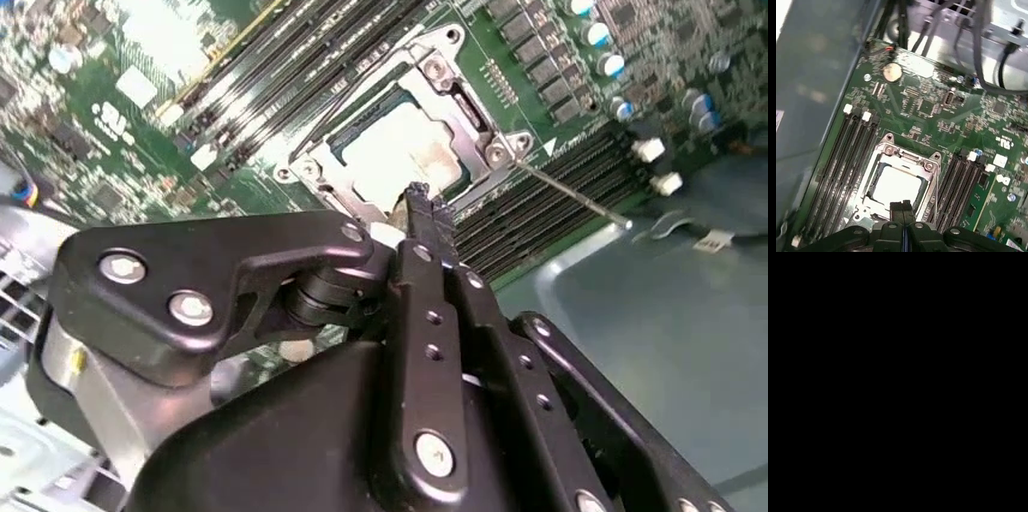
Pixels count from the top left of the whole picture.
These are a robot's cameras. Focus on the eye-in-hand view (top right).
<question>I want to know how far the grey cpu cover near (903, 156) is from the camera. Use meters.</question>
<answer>0.221 m</answer>
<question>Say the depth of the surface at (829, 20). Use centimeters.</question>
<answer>13.5 cm</answer>
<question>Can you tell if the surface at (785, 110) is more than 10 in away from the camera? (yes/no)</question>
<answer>no</answer>
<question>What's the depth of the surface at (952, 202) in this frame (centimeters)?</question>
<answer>22.6 cm</answer>
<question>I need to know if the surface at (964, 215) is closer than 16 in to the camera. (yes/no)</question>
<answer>yes</answer>
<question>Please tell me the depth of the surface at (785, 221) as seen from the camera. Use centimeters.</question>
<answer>20.2 cm</answer>
